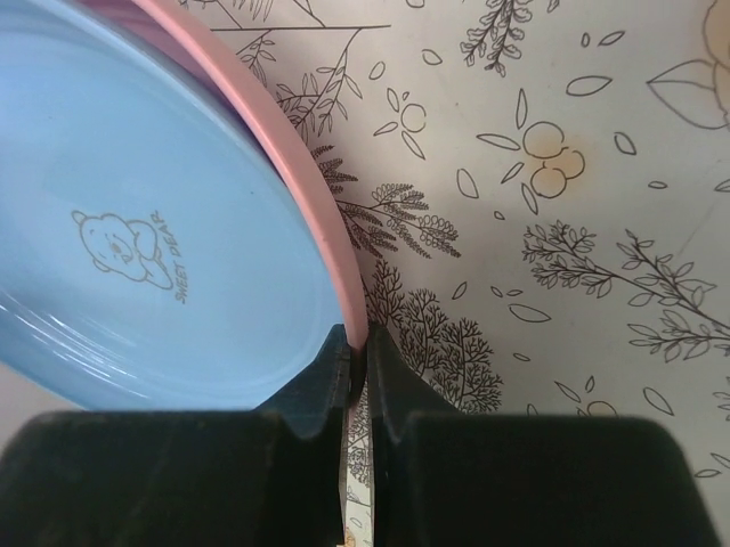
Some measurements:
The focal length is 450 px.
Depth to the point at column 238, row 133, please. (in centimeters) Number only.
10.6
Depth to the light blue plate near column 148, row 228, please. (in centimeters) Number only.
15.8
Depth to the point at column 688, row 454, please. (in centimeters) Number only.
10.7
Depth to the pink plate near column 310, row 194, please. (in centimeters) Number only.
10.6
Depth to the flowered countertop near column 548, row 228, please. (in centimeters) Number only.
11.1
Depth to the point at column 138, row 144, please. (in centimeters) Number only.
13.4
